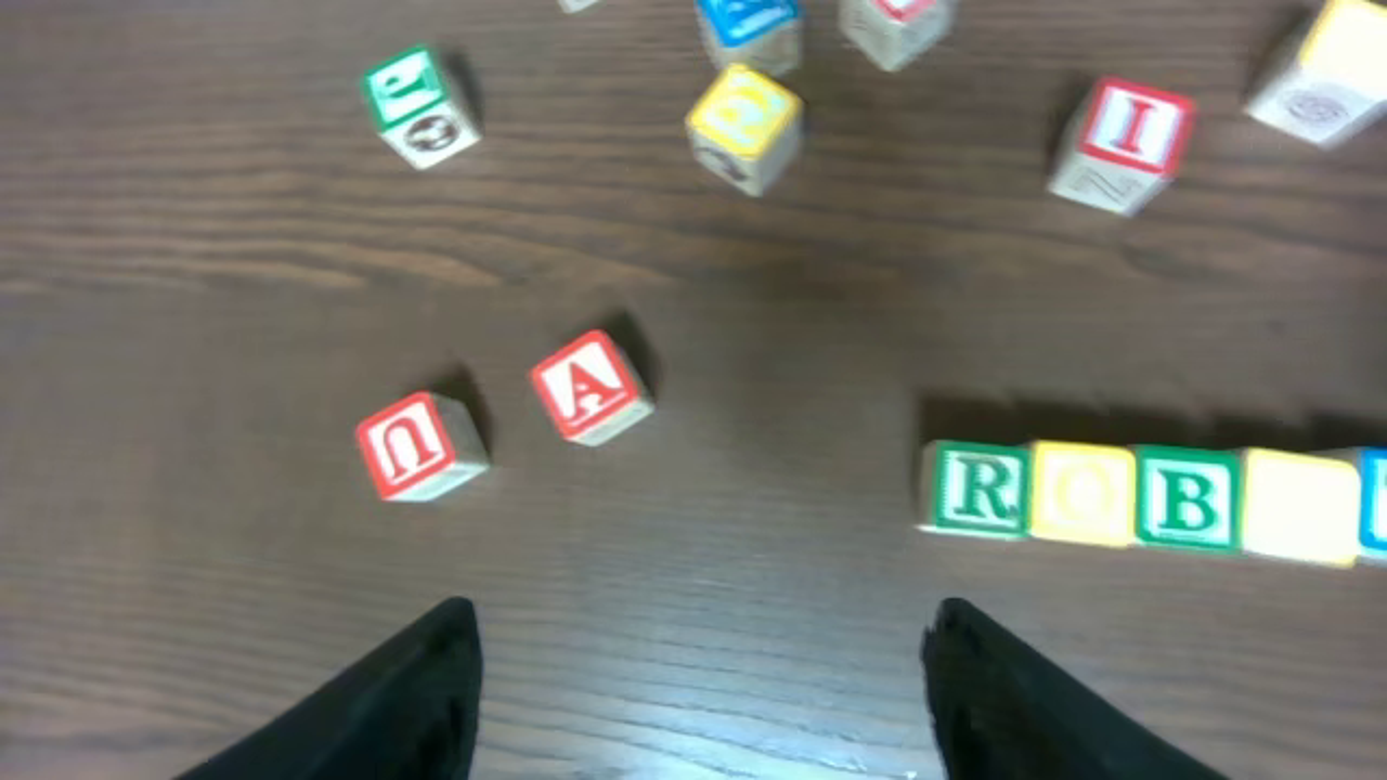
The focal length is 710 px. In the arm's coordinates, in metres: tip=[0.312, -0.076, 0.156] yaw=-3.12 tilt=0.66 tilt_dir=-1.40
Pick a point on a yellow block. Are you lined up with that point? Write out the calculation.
Yellow block: pixel (1080, 473)
Spot straight below the gripper: (746, 571)
Error right in the image ≈ 0.106 m
Error up in the image ≈ 0.033 m
Image right, in the arm's axes = (cos(yaw), sin(yaw)) = (cos(-3.12), sin(-3.12)) = (-1.000, -0.022)
Image up, in the arm's axes = (-sin(yaw), cos(yaw)) = (0.022, -1.000)
Move = error right · image right + error up · image up = 0.106 · (-1.000, -0.022) + 0.033 · (0.022, -1.000) = (-0.105, -0.035) m
Goal = tip + move = (0.312, -0.076) + (-0.105, -0.035) = (0.207, -0.111) m
Distance to move = √((-0.105)² + (-0.035)²) = 0.111 m
Lined up (within 0.02 m)? 0.111 ≥ 0.02, so no
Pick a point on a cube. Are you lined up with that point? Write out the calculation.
Cube: pixel (744, 118)
Spot straight below the gripper: (746, 571)
Error right in the image ≈ 0.001 m
Error up in the image ≈ 0.161 m
Image right, in the arm's axes = (cos(yaw), sin(yaw)) = (cos(-3.12), sin(-3.12)) = (-1.000, -0.022)
Image up, in the arm's axes = (-sin(yaw), cos(yaw)) = (0.022, -1.000)
Move = error right · image right + error up · image up = 0.001 · (-1.000, -0.022) + 0.161 · (0.022, -1.000) = (0.003, -0.161) m
Goal = tip + move = (0.312, -0.076) + (0.003, -0.161) = (0.315, -0.237) m
Distance to move = √(0.003² + (-0.161)²) = 0.161 m
Lined up (within 0.02 m)? 0.161 ≥ 0.02, so no
